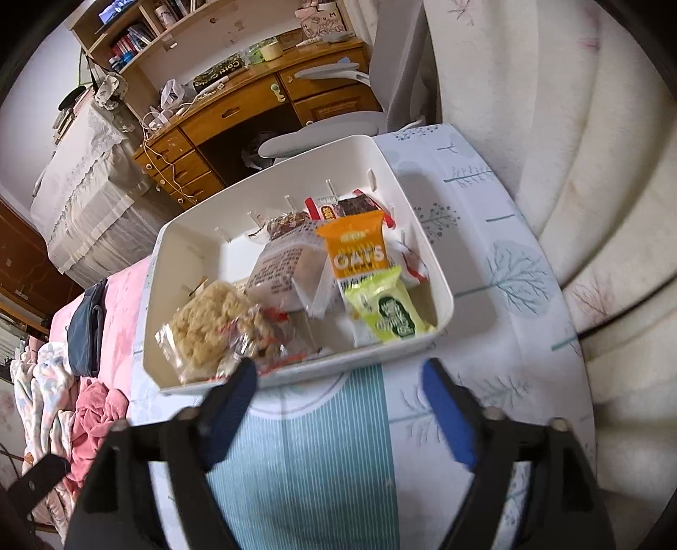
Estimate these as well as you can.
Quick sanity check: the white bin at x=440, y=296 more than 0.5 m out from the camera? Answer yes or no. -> no
